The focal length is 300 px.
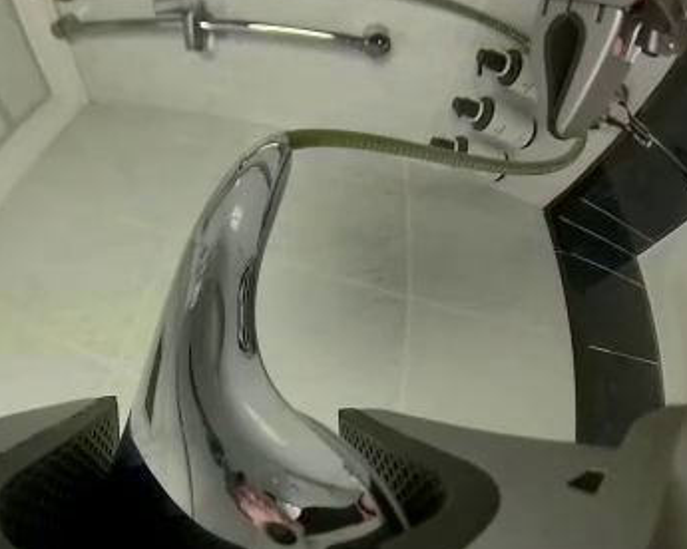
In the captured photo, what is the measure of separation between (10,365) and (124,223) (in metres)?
0.303

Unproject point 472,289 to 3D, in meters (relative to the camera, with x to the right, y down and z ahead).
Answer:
(0.234, 0.028, 0.569)

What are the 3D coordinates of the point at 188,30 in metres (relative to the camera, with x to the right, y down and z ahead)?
(-0.223, -0.411, 0.364)

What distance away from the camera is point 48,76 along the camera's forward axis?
15.15 inches

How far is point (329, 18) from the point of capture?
1.368ft

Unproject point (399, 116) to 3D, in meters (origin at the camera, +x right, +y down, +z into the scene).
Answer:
(0.126, -0.309, 0.585)

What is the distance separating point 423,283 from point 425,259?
0.048 metres

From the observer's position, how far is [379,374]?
1.468 ft

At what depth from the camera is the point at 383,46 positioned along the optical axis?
0.417 m

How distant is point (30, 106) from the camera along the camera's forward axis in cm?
37.0

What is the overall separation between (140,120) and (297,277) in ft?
1.699

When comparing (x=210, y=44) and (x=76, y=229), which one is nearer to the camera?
(x=76, y=229)

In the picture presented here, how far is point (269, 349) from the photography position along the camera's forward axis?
411 millimetres

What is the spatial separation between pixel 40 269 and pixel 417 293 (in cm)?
63.7

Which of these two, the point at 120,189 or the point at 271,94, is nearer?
the point at 120,189

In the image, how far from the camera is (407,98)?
54.8 centimetres

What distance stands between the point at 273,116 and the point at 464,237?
465mm

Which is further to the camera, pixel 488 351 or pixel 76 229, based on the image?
pixel 488 351

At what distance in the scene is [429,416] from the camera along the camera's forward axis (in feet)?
1.459

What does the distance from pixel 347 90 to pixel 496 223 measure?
0.417 meters

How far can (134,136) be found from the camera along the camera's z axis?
49.9cm
